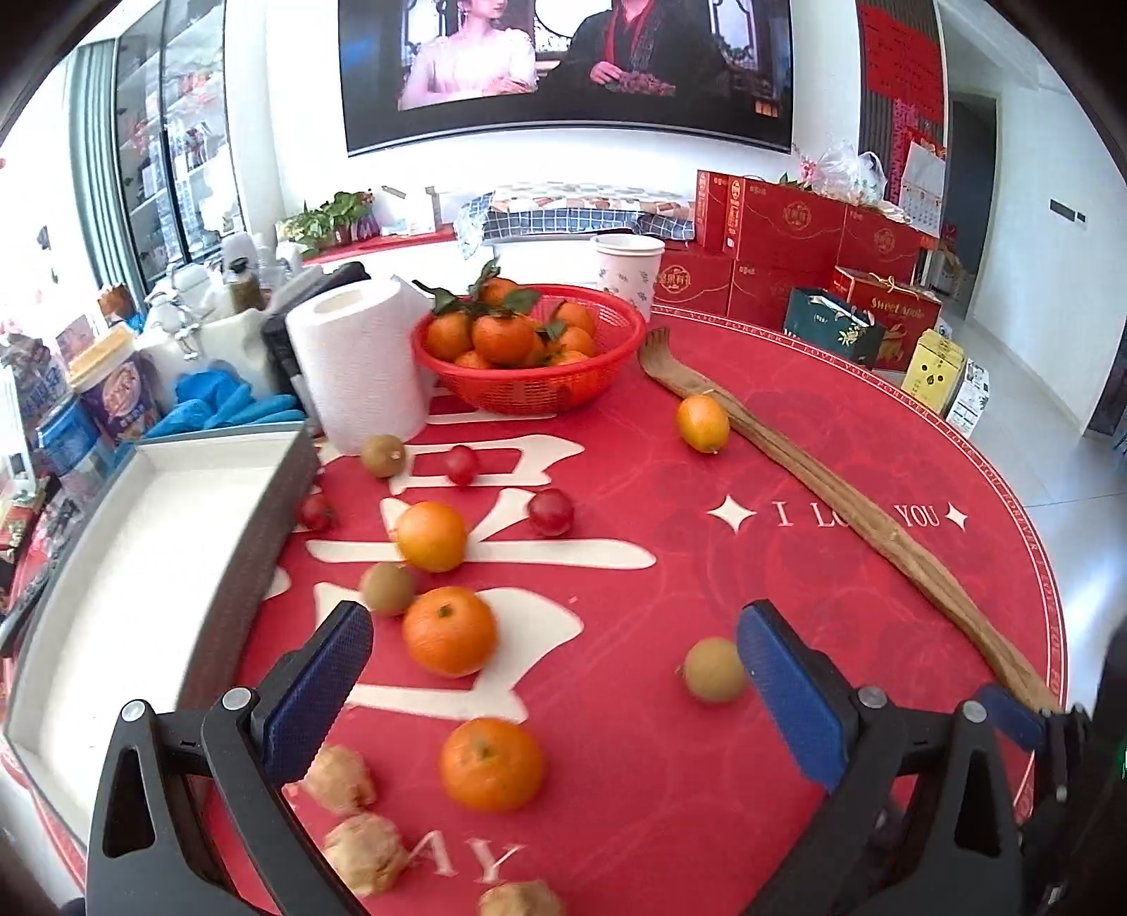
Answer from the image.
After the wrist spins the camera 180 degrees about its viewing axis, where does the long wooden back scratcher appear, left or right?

left

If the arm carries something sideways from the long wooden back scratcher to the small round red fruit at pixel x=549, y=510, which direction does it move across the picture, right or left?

left

